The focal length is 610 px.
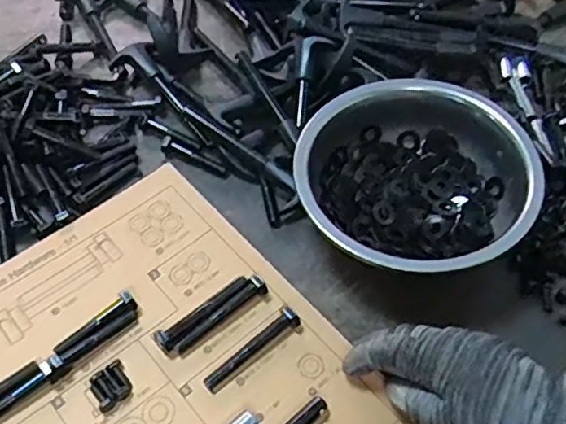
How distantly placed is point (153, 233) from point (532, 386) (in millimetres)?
283

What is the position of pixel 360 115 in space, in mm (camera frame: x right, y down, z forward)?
(67, -83, 526)

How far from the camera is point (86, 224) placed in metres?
0.474

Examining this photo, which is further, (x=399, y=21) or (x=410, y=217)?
(x=399, y=21)

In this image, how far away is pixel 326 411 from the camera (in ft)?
1.280

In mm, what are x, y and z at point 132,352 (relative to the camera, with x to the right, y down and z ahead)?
(-102, 95, 412)

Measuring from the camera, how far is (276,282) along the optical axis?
44.5 centimetres

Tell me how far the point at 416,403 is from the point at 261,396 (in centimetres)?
10.1

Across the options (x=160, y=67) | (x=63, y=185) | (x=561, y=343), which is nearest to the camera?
(x=561, y=343)

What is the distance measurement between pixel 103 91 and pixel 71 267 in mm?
199

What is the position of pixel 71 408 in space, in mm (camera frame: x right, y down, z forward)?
(-135, 125, 389)

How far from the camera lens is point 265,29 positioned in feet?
2.062

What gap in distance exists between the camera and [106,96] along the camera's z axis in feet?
1.872

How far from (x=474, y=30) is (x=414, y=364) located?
363mm

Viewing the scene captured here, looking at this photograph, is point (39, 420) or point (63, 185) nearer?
point (39, 420)

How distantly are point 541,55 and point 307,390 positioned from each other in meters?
0.410

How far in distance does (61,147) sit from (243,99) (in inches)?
6.30

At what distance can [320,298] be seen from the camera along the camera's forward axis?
1.502ft

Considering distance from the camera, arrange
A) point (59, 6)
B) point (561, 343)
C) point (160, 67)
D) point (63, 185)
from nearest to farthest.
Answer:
point (561, 343) → point (63, 185) → point (160, 67) → point (59, 6)

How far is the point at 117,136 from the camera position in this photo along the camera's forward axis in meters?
0.526

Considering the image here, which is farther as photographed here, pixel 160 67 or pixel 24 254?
pixel 160 67

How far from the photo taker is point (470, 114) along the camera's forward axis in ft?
1.606

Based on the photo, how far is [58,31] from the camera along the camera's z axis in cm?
63.4
